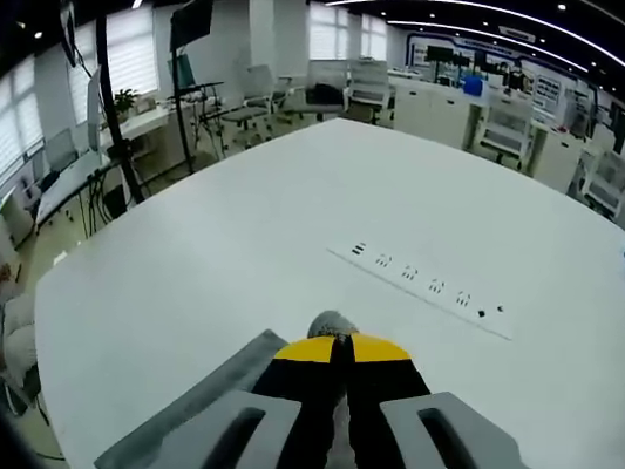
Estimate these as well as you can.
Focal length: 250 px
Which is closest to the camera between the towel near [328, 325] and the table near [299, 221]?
The towel is nearer.

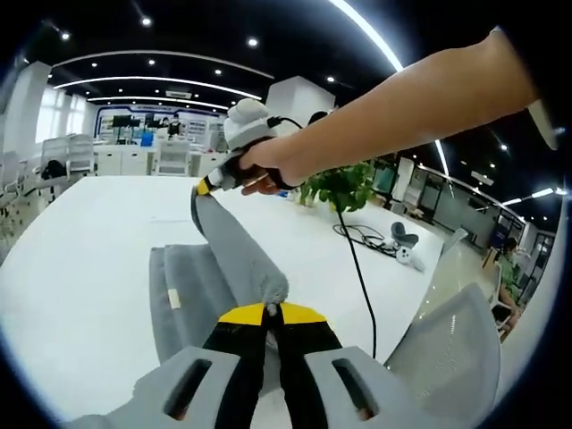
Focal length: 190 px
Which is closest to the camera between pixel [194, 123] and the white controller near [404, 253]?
The white controller near [404, 253] is nearer.

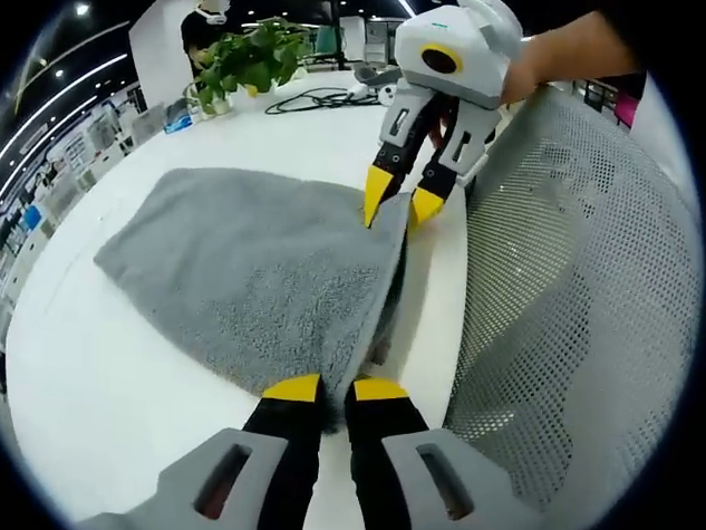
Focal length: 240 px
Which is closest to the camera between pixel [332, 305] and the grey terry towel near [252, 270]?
Pixel [332, 305] is nearer.

